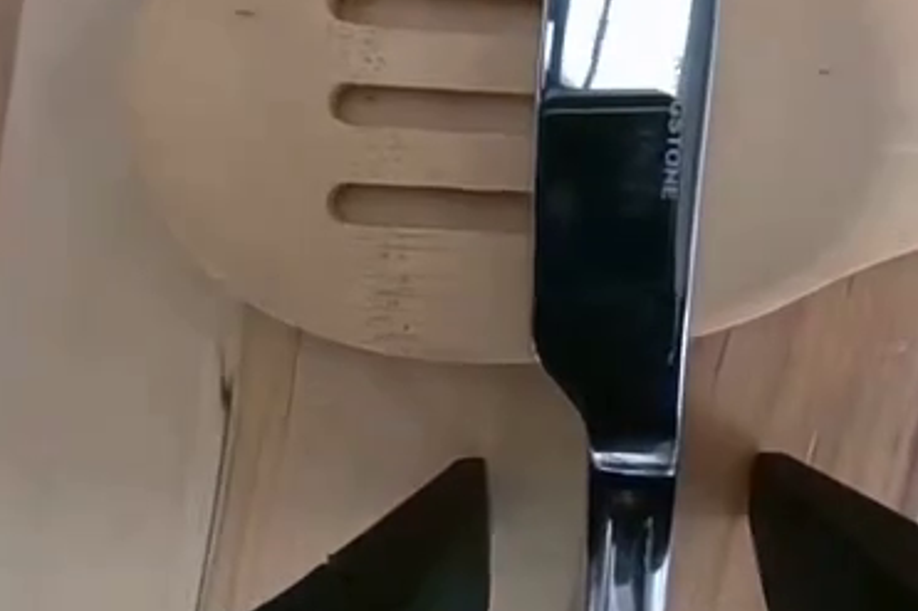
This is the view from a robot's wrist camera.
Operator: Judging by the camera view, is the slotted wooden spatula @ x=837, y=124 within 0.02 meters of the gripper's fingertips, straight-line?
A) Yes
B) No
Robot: B
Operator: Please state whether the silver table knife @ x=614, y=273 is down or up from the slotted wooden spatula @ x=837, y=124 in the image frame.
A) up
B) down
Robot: B
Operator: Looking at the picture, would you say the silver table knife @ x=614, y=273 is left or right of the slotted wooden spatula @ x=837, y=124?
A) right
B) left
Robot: B
